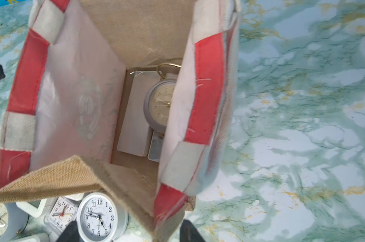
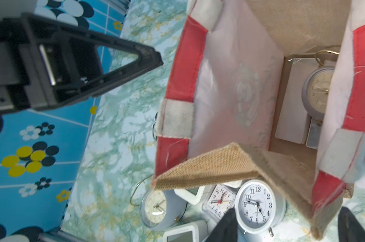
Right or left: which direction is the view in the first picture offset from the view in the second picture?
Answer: right
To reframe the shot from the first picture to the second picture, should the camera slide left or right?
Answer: left
